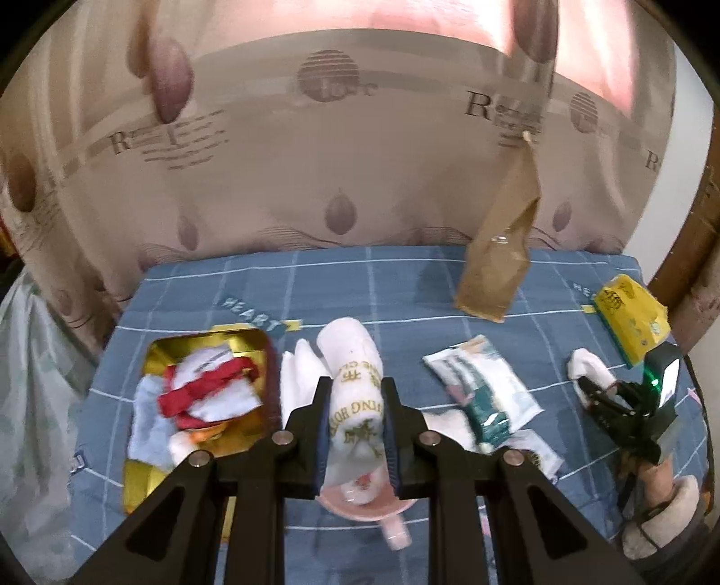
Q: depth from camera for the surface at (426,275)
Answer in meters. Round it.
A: The surface at (426,275) sits about 0.43 meters away.
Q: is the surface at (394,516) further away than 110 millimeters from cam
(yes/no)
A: yes
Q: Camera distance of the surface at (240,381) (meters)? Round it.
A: About 0.24 meters.
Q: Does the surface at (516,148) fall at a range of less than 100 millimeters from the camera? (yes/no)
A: no
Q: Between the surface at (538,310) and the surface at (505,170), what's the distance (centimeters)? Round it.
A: About 24 centimeters apart.
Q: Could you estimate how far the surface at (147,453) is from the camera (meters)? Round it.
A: Approximately 0.20 meters.
